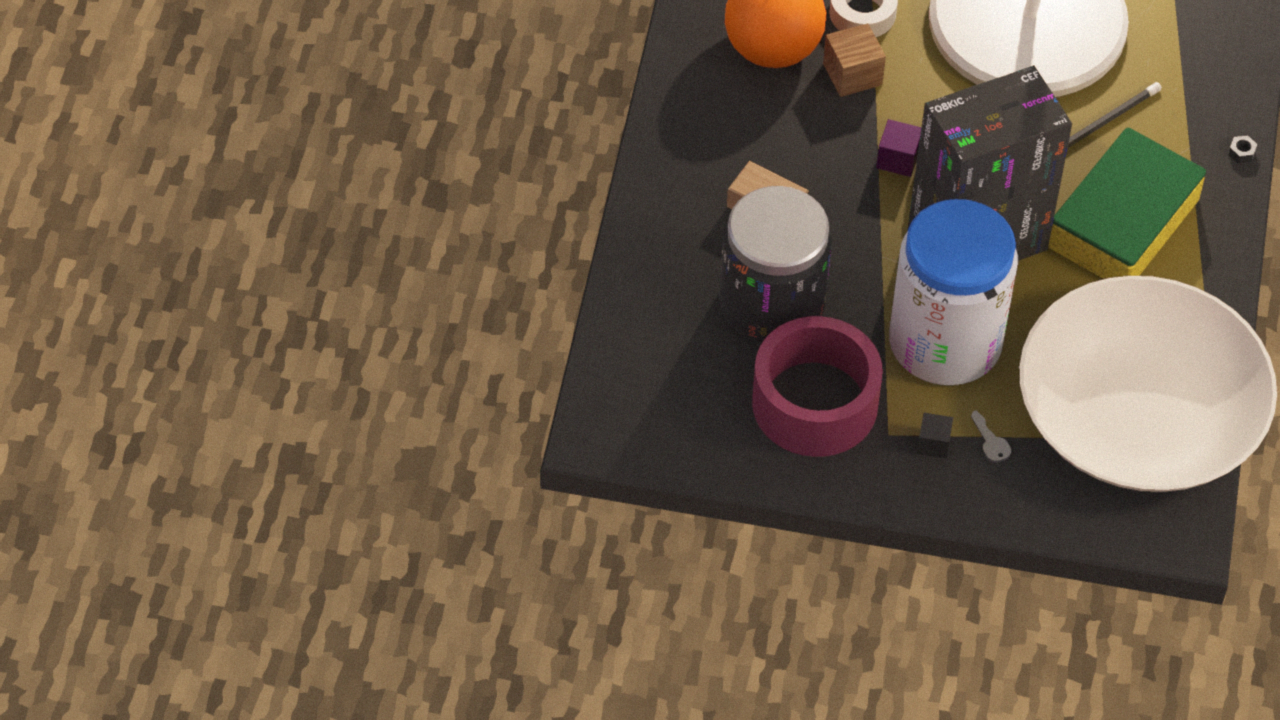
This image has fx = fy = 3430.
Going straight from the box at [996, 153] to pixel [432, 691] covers 106 cm.
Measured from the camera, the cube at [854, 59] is 277 cm away.
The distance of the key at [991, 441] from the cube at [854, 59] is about 36 cm.
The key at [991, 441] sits 260 cm from the camera.
